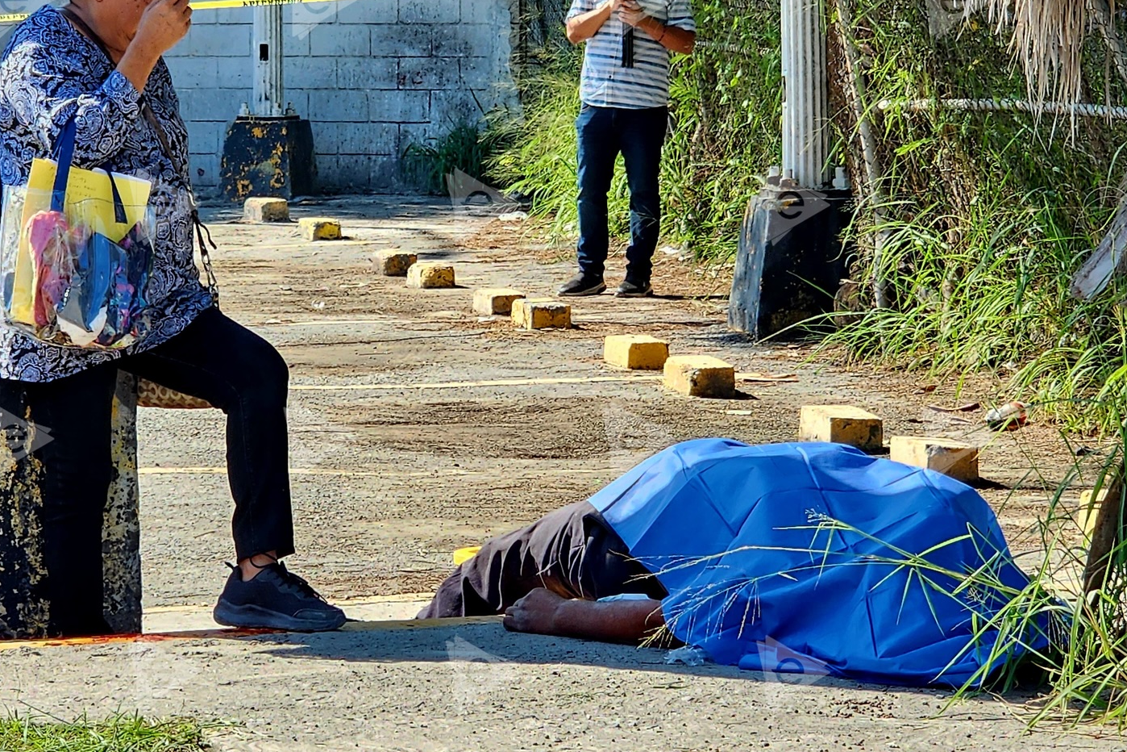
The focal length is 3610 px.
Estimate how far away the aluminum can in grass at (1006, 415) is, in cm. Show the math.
Edge pixels: (986, 423), (1027, 409)
Actual span: about 16.5 cm
Apparent span = sqrt((1027 - 986)^2 + (423 - 409)^2) = 43 px
Distance from the camera = focal length * actual span / apparent span = 3610 * 16.5 / 43 = 1385.2 cm
